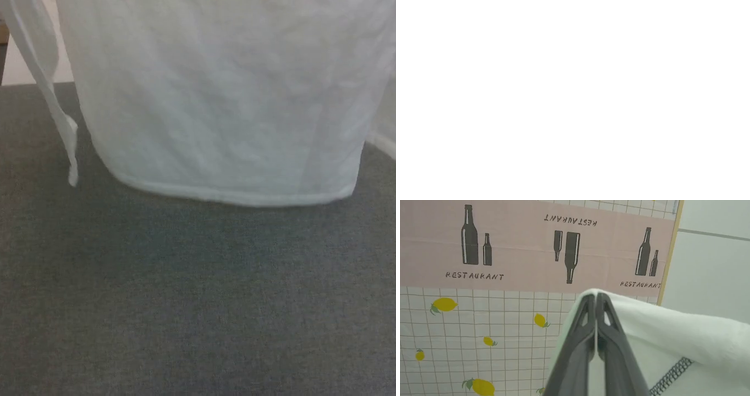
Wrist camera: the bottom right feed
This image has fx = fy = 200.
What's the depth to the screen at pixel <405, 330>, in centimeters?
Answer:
71.3 centimeters.
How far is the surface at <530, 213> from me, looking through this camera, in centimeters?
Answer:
64.2 centimeters.
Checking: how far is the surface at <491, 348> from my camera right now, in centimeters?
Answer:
78.8 centimeters.
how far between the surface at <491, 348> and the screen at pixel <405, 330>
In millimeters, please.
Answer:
283 millimeters.
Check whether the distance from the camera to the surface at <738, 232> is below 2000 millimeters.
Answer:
Yep.
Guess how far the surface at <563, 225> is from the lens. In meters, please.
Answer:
0.671 meters.
